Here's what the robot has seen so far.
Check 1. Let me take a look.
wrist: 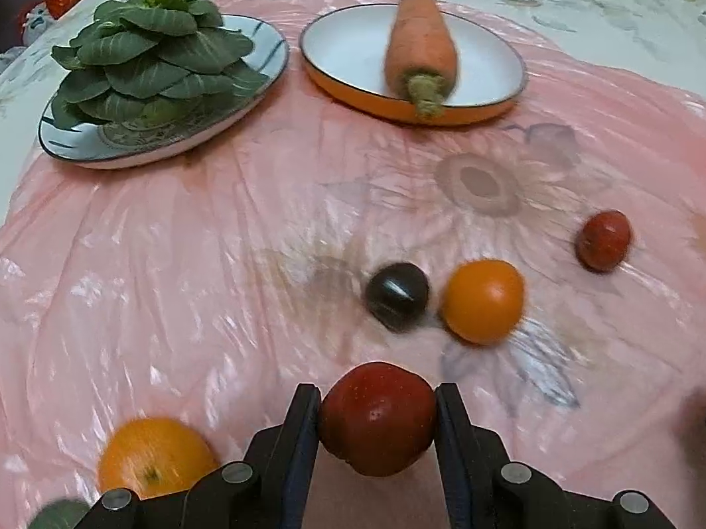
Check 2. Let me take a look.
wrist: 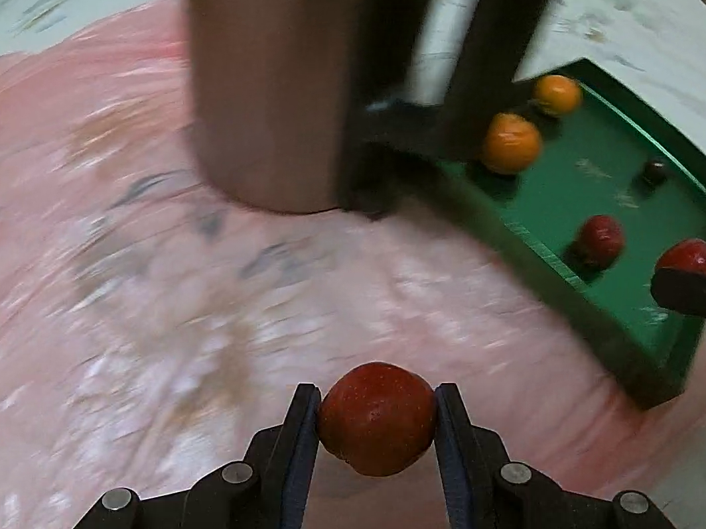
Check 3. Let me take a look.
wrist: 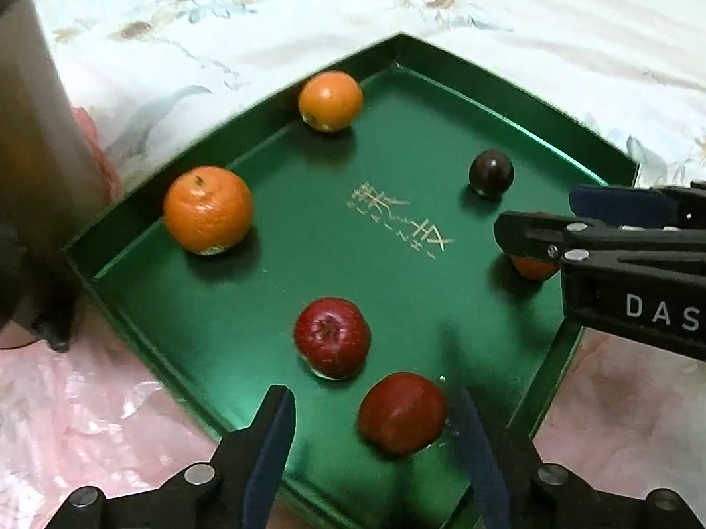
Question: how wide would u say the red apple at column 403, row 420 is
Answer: About 0.033 m

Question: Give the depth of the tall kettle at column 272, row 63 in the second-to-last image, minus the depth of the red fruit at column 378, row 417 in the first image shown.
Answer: 0.052 m

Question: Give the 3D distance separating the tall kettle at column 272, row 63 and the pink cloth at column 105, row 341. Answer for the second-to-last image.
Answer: About 0.155 m

